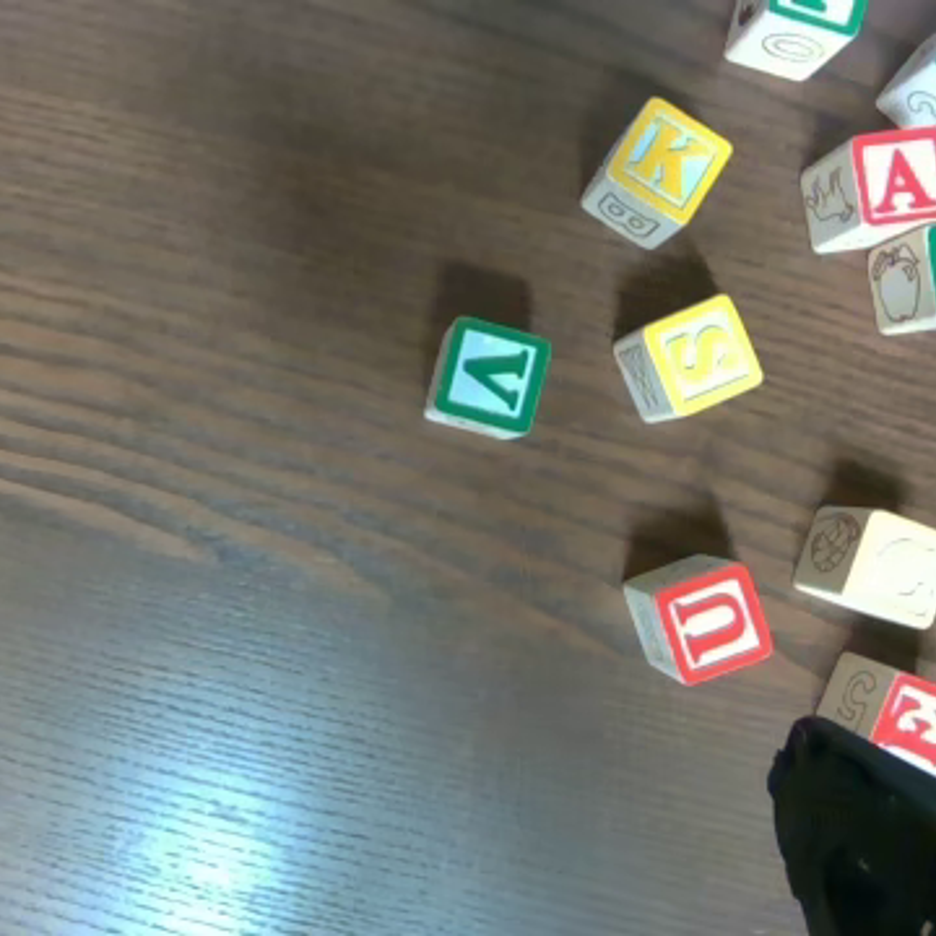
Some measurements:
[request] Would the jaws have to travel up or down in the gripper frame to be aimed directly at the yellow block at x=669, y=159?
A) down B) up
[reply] B)
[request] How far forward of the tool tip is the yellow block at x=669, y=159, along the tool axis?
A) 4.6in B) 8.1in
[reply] B)
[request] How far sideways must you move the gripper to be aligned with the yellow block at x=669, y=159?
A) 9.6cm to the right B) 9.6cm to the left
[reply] A)
